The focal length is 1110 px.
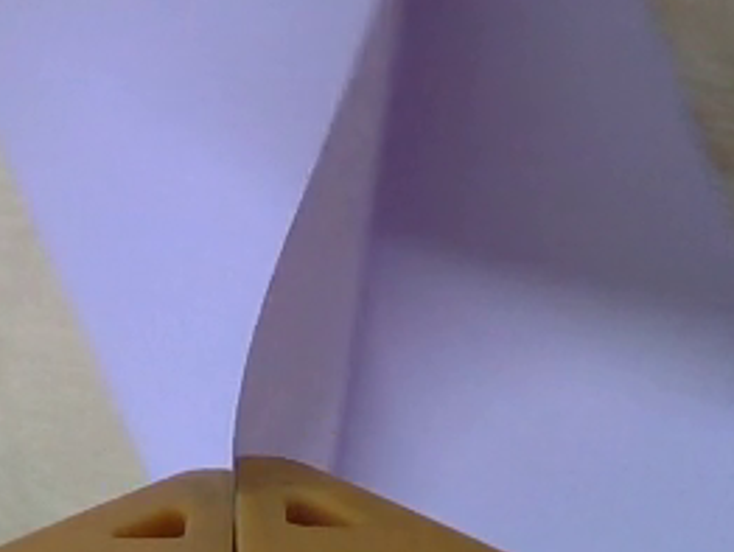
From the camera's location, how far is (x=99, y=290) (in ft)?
0.518

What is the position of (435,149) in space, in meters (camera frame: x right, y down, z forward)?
(0.007, -0.013, 0.110)

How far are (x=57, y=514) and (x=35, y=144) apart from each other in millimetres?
78

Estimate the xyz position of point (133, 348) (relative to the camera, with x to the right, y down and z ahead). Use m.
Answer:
(-0.034, 0.010, 0.160)

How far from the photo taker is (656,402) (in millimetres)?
110

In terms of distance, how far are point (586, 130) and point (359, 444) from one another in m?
0.055

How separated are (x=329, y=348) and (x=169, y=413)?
44 millimetres

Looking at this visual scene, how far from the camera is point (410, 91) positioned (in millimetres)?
108

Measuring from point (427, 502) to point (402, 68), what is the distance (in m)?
0.055

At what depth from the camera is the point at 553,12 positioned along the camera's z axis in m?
0.095

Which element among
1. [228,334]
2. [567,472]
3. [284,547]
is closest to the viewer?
[284,547]

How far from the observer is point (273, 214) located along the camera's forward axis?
12.9 centimetres

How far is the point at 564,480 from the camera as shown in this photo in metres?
0.122

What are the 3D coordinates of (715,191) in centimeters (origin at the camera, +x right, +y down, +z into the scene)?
(2.9, -0.7, 9.5)

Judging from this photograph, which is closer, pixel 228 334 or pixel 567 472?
pixel 567 472

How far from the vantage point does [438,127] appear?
109mm

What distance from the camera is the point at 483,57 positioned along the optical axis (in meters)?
0.101

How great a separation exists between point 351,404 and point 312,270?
0.071 feet

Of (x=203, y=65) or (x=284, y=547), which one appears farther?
(x=203, y=65)

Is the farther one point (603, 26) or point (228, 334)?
point (228, 334)

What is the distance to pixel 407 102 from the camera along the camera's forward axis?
10.9 centimetres

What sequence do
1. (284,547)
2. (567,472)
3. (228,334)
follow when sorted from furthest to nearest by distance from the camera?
(228,334), (567,472), (284,547)
